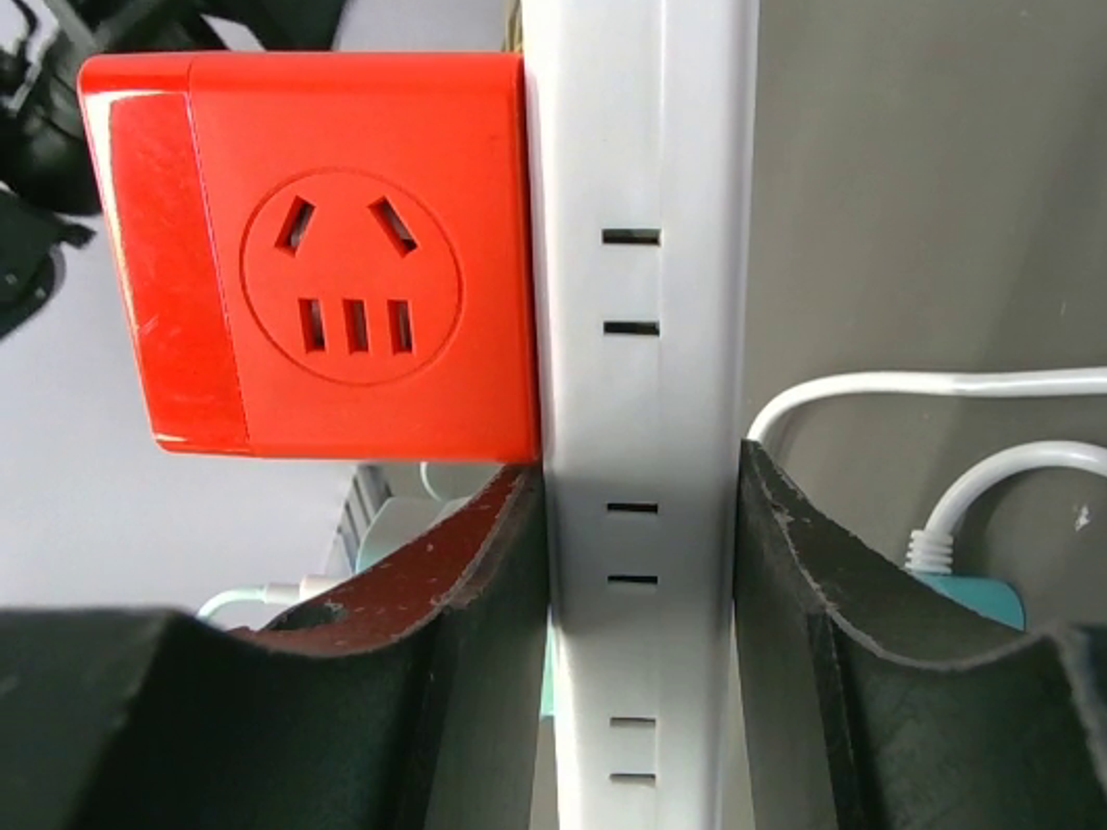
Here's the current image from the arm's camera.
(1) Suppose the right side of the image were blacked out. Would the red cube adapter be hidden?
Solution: no
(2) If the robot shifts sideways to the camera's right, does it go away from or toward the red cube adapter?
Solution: away from
